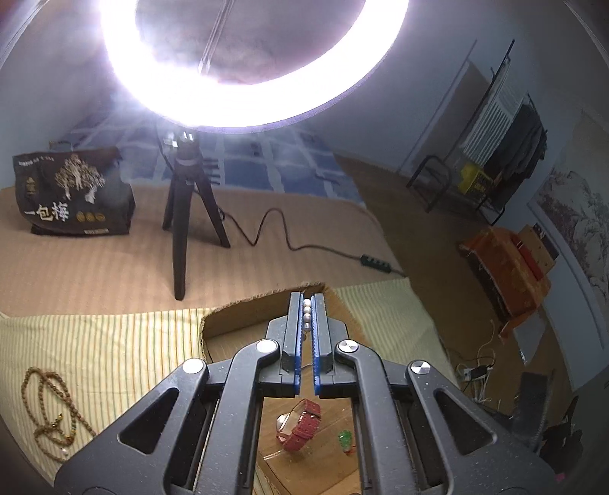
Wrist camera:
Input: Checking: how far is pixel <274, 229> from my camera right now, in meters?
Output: Maybe 0.431 m.
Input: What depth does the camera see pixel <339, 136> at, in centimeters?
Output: Close to 166.0 cm.
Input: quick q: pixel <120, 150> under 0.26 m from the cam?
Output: No.
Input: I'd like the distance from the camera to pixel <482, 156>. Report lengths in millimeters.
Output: I'd say 1512 mm.
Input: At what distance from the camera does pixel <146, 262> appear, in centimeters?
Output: That's 28.9 cm.
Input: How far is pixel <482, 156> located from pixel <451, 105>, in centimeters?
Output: Approximately 53.3 cm.
